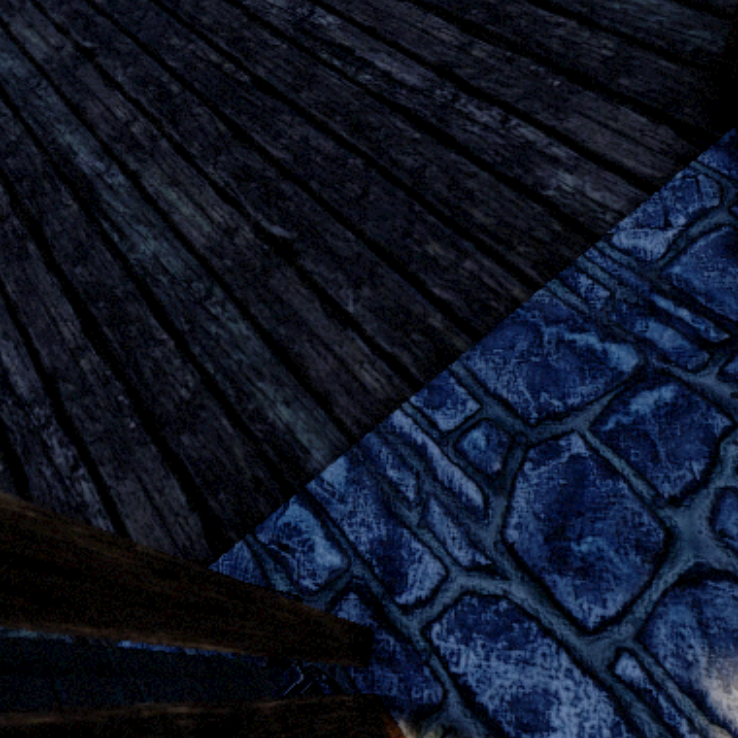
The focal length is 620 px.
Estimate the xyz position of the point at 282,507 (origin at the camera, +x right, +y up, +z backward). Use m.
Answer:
(-0.27, -0.41, -1.87)

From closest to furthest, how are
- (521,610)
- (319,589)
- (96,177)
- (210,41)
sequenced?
(521,610)
(319,589)
(96,177)
(210,41)

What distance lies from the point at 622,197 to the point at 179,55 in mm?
2246

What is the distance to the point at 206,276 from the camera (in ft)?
7.62

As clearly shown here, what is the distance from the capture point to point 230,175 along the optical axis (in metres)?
2.53

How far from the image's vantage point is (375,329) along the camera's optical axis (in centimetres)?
207

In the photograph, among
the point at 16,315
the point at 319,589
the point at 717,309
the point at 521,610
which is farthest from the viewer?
the point at 16,315

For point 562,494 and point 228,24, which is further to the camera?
point 228,24

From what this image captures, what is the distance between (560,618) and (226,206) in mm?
1836

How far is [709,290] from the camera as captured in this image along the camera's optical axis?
6.24ft

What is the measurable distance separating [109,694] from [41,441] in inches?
64.7

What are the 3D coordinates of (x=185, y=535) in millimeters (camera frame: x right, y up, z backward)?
(-577, -508, -1906)

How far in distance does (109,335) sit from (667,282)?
1.91 metres

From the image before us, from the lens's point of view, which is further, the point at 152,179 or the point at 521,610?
the point at 152,179

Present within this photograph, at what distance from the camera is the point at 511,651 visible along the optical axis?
5.31 ft

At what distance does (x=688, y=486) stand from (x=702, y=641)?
0.35 meters

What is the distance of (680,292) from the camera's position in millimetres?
1917

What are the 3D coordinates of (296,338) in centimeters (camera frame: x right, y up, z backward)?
(-26, 11, -212)

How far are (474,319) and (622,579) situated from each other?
81cm

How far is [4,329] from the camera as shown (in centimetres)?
243

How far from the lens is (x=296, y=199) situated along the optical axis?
7.85ft

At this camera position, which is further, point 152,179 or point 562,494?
point 152,179

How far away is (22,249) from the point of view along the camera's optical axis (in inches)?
103
